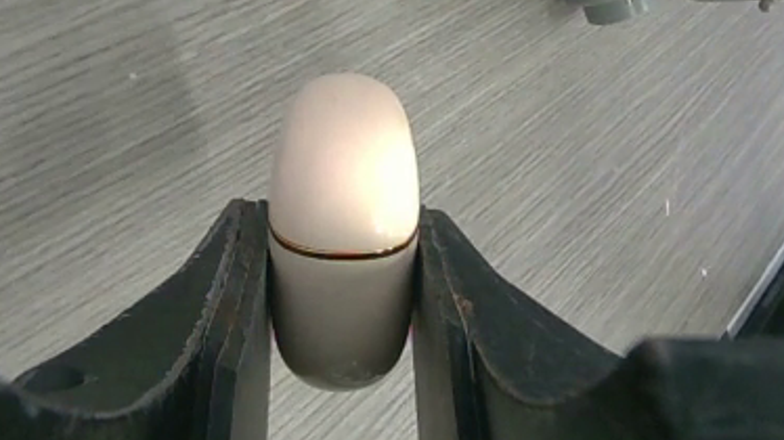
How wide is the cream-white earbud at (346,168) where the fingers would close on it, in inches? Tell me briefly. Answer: In reality, the cream-white earbud at (346,168) is 0.8 inches wide.
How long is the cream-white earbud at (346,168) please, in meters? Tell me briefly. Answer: The estimate for the length of the cream-white earbud at (346,168) is 0.050 meters.
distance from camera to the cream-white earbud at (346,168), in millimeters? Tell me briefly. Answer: The camera sees the cream-white earbud at (346,168) at a depth of 118 millimeters.
